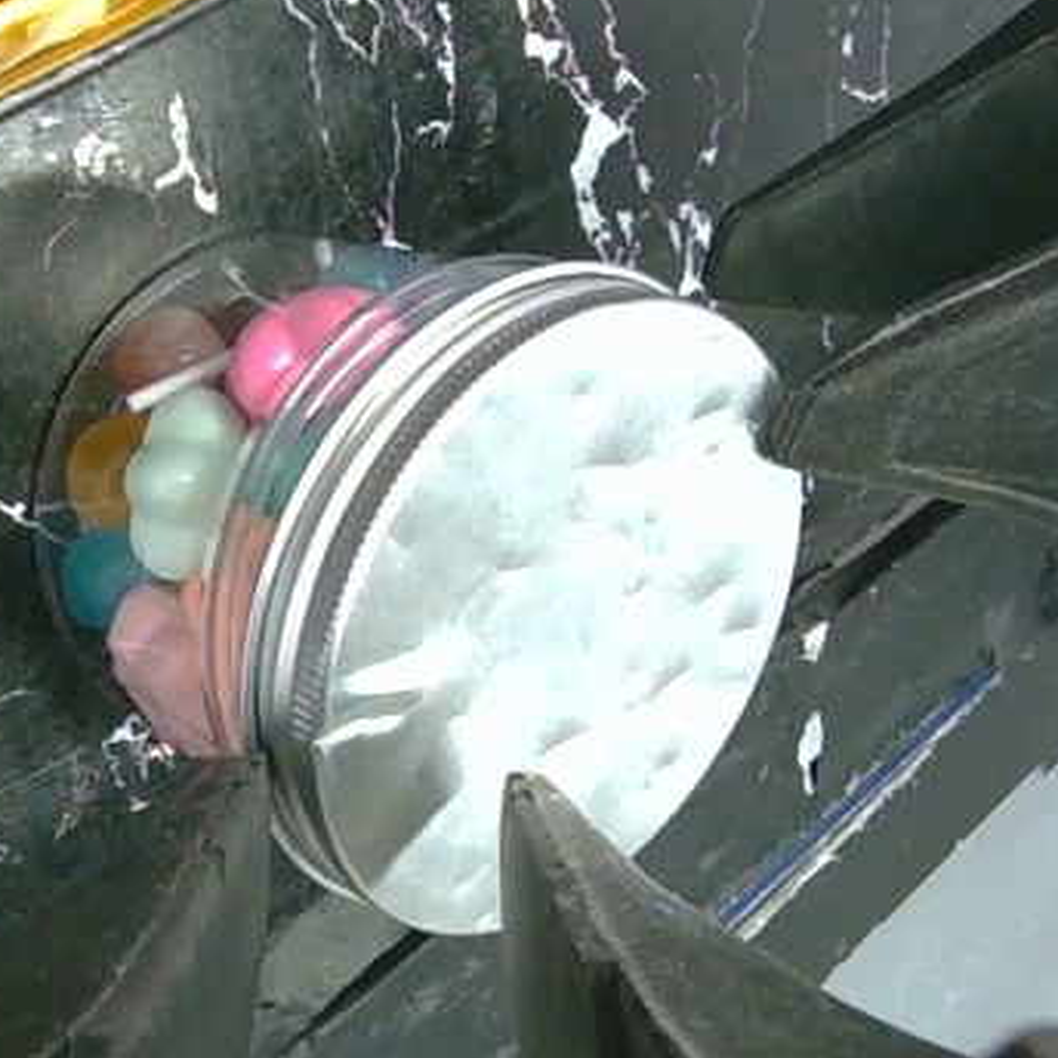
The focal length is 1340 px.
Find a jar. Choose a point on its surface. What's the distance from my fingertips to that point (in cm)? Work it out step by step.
Where the fingertips would meet: at (376, 789), depth ≈ 14.9 cm
Jar: at (417, 507), depth ≈ 13.9 cm
Forward = object depth - fingertip depth = 13.9 - 14.9 = -1.0 cm
Right of the fingertips ≈ 0.4 cm
Down from the fingertips ≈ -3.0 cm
Distance = √(forward² + right² + down²) = √((-1.0)² + 0.4² + (-3.0)²) = 3.2 cm
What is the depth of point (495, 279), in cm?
14.9
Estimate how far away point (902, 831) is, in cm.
39.0
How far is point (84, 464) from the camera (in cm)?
17.7
